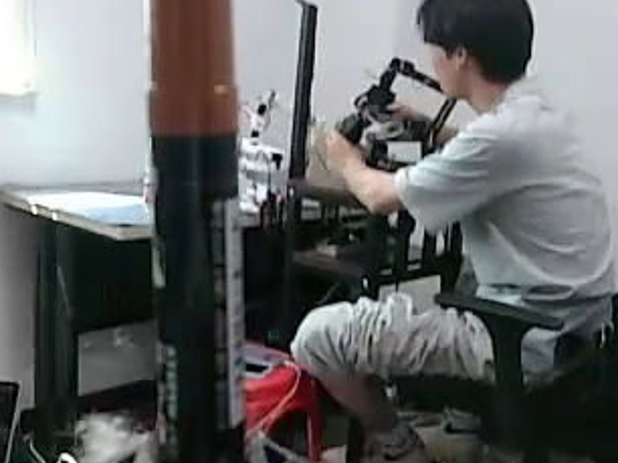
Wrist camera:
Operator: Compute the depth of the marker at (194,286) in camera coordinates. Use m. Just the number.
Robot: 0.11
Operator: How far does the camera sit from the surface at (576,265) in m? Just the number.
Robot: 1.96
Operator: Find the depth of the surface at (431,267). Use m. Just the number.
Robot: 2.28
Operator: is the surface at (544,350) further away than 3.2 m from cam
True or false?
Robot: false
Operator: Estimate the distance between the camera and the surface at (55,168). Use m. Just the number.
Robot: 2.56
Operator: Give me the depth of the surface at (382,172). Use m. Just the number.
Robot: 2.12
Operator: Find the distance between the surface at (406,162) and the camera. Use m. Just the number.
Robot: 2.16
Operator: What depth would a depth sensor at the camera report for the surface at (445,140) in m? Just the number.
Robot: 2.10
